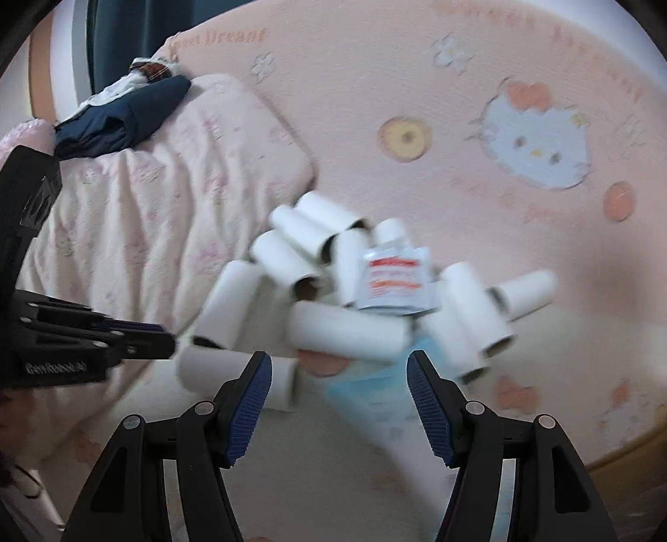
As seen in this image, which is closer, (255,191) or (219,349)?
(219,349)

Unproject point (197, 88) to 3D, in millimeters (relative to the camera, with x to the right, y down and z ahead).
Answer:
(-220, -302, 316)

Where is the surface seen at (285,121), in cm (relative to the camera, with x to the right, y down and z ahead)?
(-7.8, -24.5, 38.0)

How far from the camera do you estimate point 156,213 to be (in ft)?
0.82

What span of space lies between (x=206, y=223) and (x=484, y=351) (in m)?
0.33

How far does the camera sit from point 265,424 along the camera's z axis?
0.18 metres

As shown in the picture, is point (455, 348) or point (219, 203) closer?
point (455, 348)

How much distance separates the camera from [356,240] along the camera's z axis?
0.922 ft

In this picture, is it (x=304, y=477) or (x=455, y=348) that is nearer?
(x=304, y=477)

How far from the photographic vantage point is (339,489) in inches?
5.56

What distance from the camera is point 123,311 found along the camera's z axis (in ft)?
0.66

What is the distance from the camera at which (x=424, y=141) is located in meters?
0.31

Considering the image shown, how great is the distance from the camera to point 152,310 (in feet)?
0.74

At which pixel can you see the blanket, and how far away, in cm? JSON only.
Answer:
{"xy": [335, 101], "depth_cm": 33.5}

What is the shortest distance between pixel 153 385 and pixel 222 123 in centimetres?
34.6

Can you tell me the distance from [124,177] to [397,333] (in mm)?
344

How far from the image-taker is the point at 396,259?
0.802ft

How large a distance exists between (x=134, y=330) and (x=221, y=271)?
0.18m
